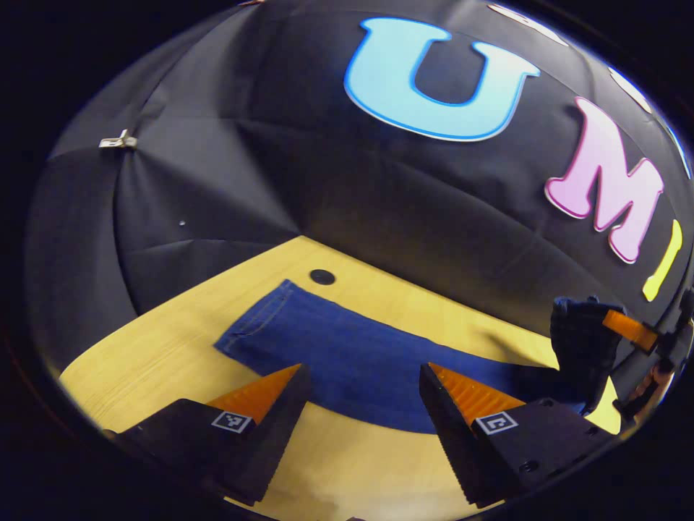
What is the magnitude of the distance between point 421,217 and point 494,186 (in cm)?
14.7

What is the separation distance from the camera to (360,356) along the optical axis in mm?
271

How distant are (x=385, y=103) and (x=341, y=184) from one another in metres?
0.19

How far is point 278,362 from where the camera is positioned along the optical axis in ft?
0.75

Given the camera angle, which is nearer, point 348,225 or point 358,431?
point 358,431

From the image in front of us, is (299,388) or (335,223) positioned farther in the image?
(335,223)

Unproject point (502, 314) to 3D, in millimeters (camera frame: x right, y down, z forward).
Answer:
(368, 146, 447)

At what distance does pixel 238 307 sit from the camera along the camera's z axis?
28.9 cm

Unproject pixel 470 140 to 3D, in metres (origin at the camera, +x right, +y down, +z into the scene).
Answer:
(0.184, -0.214, 0.274)

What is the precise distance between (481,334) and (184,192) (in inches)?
28.51

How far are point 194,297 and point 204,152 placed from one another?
35.9cm

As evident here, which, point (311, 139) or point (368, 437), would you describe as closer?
point (368, 437)

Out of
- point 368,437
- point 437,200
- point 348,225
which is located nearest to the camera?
point 368,437

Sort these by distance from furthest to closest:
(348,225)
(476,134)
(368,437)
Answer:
1. (348,225)
2. (476,134)
3. (368,437)

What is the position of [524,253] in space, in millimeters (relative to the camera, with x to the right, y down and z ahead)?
(332, -16, 343)

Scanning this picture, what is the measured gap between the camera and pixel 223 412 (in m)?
0.07

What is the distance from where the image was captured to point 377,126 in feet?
1.05

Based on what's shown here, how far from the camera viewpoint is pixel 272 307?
30.6cm

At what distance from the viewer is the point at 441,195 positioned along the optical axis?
1.155 ft

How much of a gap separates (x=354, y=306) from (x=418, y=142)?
0.32 meters

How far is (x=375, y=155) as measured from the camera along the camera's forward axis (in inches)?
13.94

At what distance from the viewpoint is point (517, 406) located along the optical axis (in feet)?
0.19

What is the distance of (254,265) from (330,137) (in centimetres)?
29.4
